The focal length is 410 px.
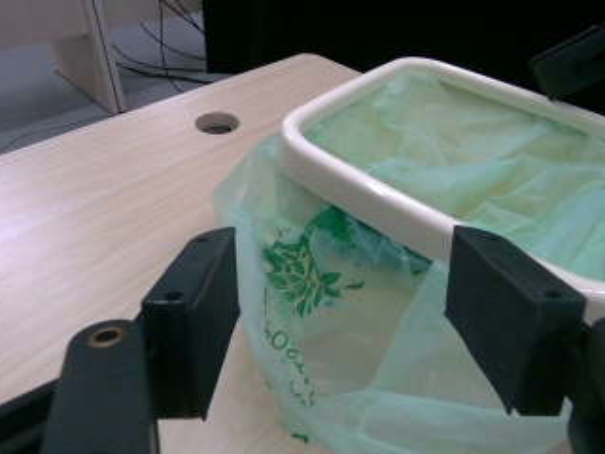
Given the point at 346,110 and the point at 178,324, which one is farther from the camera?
the point at 346,110

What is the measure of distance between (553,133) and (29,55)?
248.7cm

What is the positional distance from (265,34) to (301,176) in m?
1.47

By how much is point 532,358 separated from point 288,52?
162.6 centimetres

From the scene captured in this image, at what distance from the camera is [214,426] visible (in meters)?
0.23

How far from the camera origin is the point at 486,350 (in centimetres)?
8.3

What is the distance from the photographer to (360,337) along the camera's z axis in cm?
17.7

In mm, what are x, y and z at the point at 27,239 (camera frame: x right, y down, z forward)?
(-215, 10, 323)

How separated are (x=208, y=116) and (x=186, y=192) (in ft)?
0.47

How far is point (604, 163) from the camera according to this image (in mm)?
212

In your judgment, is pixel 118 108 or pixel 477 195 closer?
pixel 477 195

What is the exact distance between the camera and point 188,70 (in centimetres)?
193.7

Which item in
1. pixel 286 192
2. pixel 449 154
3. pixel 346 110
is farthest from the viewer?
pixel 449 154

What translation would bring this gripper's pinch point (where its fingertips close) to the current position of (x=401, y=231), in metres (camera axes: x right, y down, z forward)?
(0.025, -0.006, 0.037)

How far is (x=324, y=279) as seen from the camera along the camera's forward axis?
0.576 feet

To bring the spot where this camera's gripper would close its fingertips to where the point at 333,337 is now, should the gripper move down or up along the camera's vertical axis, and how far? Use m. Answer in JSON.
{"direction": "down", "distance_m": 0.041}

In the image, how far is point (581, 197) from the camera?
0.659 ft

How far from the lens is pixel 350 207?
16.1 centimetres

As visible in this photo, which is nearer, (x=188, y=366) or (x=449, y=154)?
(x=188, y=366)

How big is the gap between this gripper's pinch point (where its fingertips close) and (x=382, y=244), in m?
0.05

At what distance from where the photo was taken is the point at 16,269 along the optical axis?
11.89 inches

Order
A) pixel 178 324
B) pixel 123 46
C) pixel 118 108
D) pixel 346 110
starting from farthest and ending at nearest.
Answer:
pixel 123 46 → pixel 118 108 → pixel 346 110 → pixel 178 324

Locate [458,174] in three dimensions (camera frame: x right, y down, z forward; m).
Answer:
(0.089, -0.030, 0.231)

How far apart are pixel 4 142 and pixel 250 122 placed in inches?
58.02

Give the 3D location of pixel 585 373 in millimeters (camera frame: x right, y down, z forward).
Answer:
(46, 24, 64)

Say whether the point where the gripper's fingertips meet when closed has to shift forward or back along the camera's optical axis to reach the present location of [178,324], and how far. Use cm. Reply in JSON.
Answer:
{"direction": "back", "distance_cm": 4.3}

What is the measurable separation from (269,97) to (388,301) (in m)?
0.42
